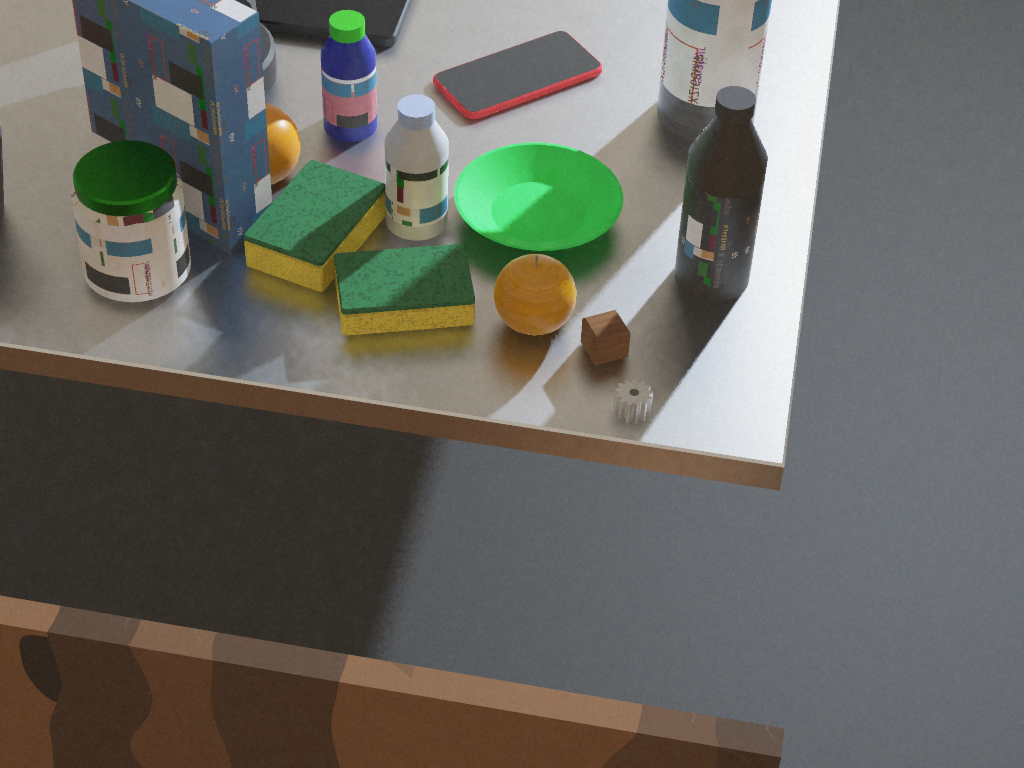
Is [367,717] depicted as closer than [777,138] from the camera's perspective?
Yes

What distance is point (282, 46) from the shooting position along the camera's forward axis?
1.832m

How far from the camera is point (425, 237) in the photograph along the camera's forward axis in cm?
164.4

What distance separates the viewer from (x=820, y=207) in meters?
3.052

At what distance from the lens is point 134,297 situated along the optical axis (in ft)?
5.148

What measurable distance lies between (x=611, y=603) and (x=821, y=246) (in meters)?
0.774

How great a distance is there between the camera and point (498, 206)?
1.673m

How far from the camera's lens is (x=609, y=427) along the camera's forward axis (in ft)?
4.918

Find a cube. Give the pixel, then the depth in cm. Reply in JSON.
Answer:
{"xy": [605, 337], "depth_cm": 152.8}

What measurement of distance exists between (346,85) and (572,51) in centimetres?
24.4

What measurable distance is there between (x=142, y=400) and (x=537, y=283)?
130.2cm

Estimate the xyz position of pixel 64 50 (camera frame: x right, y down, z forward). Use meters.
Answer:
(-0.410, -0.306, 1.817)

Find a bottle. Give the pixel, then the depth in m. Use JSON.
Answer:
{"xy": [416, 171], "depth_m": 1.593}

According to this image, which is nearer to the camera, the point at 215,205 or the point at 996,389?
the point at 215,205

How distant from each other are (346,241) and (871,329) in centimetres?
141.7

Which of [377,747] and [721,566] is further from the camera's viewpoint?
[721,566]

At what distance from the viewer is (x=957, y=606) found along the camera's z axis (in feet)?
8.208

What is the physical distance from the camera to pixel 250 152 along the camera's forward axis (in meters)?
1.582

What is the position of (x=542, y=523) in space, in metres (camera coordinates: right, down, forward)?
(0.040, 0.182, 2.579)
